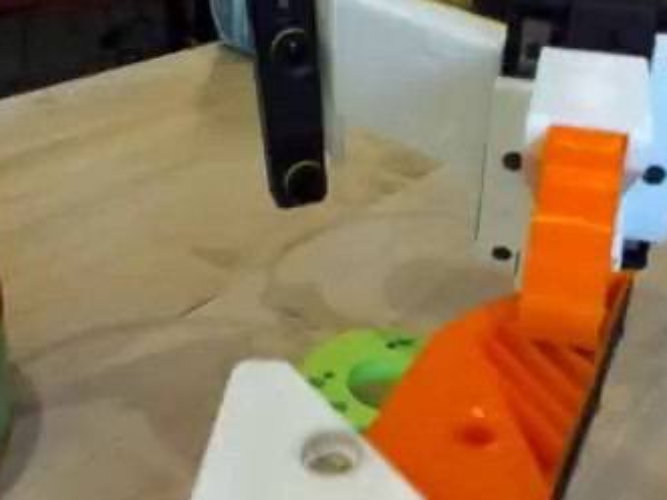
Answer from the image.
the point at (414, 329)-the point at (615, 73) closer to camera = The point at (615, 73)
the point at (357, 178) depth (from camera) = 547 mm
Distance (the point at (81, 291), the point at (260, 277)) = 97 mm
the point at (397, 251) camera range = 473 mm
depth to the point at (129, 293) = 422 mm
